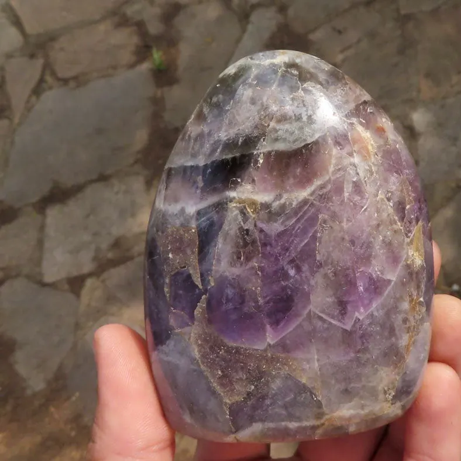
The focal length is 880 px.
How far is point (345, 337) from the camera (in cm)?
23.5
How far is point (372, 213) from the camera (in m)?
0.237
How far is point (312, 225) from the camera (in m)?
0.233
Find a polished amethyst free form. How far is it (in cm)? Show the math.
Pixel: (286, 260)
Edge pixels: (283, 438), (292, 54)
Size in the image = √((292 − 283)² + (438 − 54)²) = 384 px
Real size ≈ 10.4 cm
Depth = focal length × real size / size in the image = 880 × 10.4 / 384 = 23.8 cm
